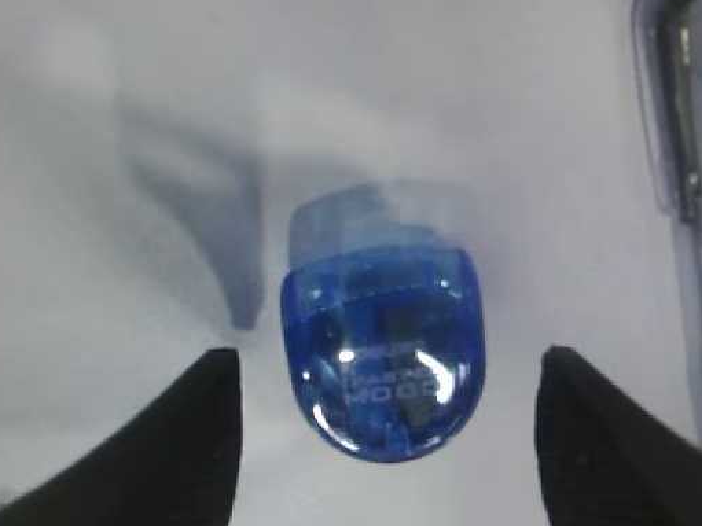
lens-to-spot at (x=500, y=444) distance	0.150 m
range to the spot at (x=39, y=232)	0.128 m
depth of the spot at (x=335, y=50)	0.115 m
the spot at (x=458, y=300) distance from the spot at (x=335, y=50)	0.049 m
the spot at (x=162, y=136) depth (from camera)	0.121 m
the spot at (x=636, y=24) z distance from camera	0.114 m
